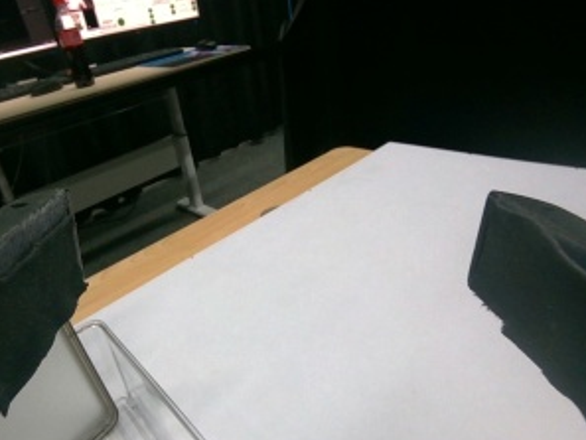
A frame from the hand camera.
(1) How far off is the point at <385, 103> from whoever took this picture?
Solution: about 59.5 inches
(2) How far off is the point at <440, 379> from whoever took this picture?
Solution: about 12.0 inches
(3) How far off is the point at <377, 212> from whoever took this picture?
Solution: about 20.4 inches
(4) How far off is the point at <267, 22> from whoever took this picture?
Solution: about 98.6 inches
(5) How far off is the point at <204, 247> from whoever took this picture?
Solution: about 20.5 inches
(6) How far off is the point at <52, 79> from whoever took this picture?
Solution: about 51.9 inches
